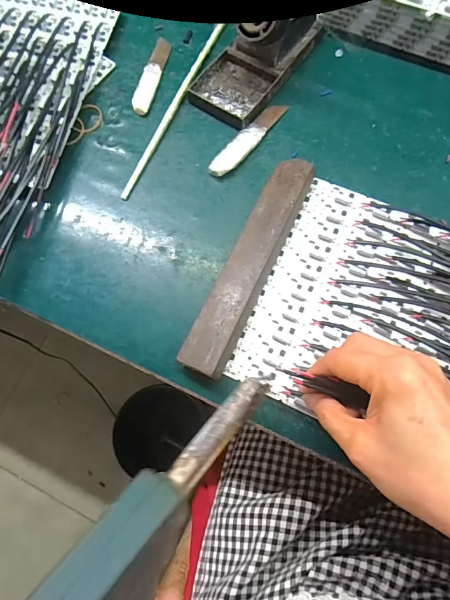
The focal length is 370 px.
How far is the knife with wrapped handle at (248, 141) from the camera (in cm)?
35.6
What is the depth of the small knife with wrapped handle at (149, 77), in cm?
39.2
